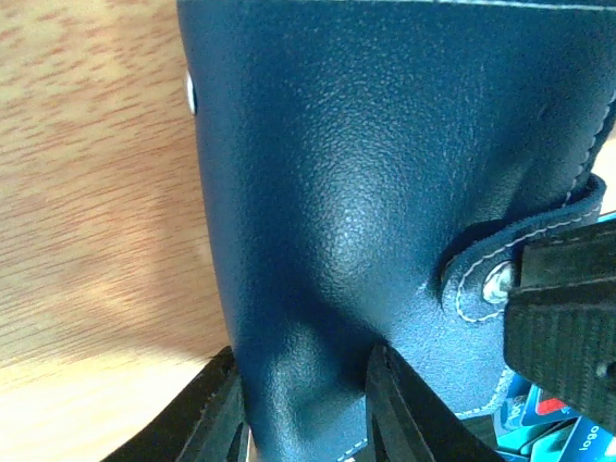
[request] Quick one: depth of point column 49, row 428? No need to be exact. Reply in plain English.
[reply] Depth: 9 cm.
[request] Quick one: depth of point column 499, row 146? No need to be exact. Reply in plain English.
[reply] Depth: 7 cm.
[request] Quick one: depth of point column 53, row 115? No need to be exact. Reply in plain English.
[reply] Depth: 7 cm.
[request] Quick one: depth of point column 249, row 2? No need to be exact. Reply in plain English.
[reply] Depth: 5 cm.
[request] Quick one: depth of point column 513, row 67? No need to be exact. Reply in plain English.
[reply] Depth: 6 cm.
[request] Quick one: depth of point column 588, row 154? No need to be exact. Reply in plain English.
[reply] Depth: 8 cm.
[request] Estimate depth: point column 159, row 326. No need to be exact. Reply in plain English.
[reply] Its depth is about 9 cm.
